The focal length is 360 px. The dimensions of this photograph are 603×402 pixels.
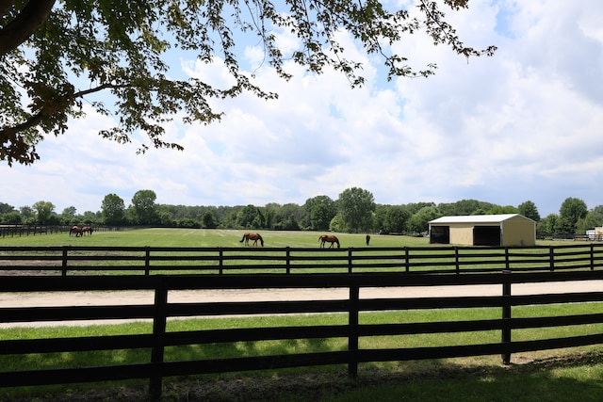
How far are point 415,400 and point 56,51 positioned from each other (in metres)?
9.71

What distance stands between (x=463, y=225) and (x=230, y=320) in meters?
48.3

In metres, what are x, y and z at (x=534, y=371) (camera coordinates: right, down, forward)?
(3.26, 2.38, 5.09)

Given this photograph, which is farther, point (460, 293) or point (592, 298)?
point (460, 293)

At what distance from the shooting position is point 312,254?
2877 cm

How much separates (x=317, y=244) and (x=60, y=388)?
4273cm

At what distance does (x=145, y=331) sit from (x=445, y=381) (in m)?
5.20

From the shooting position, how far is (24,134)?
1105cm

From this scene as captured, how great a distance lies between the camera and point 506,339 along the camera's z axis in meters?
5.29

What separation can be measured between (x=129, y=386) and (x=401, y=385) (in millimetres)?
3310

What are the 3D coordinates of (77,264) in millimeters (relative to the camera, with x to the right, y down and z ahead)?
(-13061, 3685, 21266)

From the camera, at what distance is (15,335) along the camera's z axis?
6590mm

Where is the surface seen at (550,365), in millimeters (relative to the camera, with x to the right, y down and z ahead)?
(3634, 2404, 5312)

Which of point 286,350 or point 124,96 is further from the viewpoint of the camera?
point 124,96

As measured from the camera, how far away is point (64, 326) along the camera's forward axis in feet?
24.0

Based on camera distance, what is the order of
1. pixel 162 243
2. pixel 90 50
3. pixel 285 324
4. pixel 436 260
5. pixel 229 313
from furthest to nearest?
pixel 162 243 > pixel 436 260 > pixel 90 50 > pixel 285 324 > pixel 229 313

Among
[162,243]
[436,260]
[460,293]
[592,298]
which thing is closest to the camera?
[592,298]

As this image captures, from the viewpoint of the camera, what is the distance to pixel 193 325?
734 cm

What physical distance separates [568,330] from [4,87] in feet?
46.0

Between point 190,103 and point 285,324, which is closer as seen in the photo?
point 285,324

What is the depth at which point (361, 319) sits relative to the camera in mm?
7836

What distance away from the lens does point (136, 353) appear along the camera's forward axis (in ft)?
18.8

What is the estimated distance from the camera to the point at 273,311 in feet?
14.1
